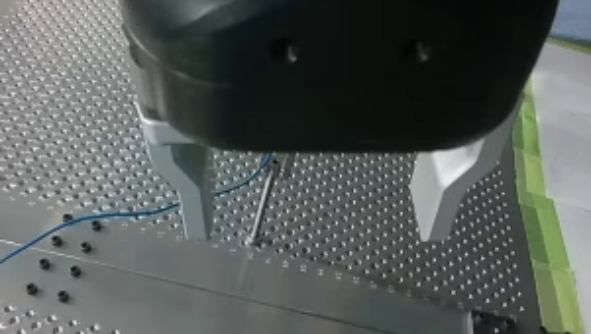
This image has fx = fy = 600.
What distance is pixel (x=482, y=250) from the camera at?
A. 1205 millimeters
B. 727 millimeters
B. 727 millimeters

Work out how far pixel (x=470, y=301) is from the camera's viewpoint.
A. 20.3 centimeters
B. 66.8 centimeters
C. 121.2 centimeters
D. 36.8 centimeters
B. 66.8 centimeters

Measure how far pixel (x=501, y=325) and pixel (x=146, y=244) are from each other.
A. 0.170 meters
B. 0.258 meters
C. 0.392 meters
C. 0.392 meters

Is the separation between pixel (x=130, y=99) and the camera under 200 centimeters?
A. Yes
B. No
A. Yes

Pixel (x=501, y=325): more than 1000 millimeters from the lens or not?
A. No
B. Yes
A. No

